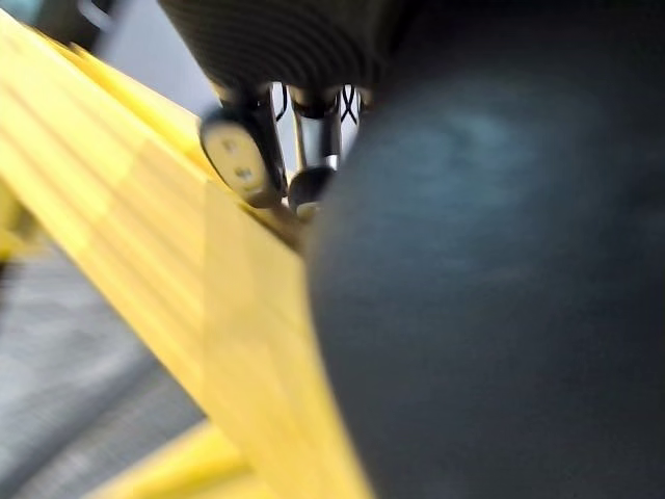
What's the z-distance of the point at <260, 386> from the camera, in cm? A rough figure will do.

14 cm

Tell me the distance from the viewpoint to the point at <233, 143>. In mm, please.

106 mm

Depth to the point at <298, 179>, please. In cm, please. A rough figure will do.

14 cm

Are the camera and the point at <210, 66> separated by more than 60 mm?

yes

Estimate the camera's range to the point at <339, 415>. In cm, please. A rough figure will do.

8 cm

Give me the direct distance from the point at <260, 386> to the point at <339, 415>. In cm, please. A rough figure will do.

7 cm

